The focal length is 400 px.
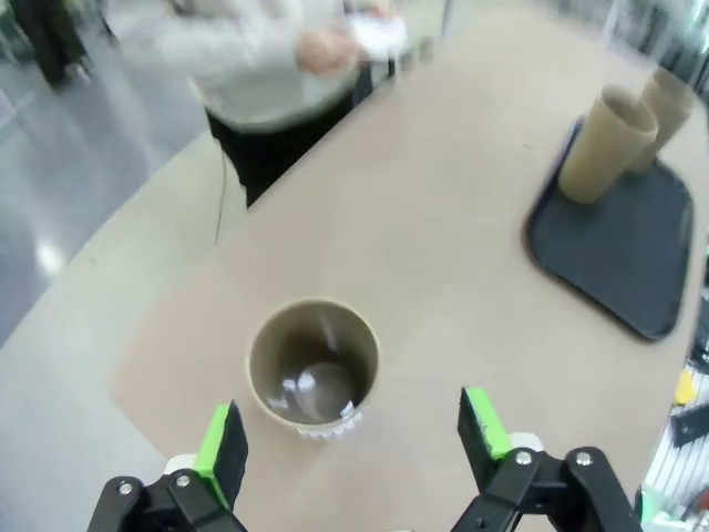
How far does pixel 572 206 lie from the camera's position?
48.9cm

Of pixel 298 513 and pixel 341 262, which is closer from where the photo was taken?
pixel 298 513

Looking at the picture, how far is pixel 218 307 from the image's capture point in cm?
42.6

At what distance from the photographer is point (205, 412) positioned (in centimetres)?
37.7

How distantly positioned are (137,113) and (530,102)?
1891 millimetres

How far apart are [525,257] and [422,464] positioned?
26.8 centimetres

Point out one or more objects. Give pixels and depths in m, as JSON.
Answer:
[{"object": "cup", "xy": [312, 362], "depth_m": 0.392}]

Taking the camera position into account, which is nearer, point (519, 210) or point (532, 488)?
point (532, 488)

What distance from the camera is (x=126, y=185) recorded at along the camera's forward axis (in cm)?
156.0

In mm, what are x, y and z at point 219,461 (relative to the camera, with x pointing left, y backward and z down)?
(38, -102, 55)

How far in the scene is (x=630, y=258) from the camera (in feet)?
1.501

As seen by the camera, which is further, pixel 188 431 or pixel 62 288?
pixel 62 288

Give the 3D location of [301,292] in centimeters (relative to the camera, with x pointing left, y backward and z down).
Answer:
(5.4, -43.5, 2.5)

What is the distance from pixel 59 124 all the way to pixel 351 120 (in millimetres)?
2143

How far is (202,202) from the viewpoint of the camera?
151.4 centimetres

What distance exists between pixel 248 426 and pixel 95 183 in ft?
5.597

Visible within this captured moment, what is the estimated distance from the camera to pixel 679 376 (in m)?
0.388

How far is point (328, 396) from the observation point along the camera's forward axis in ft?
1.274
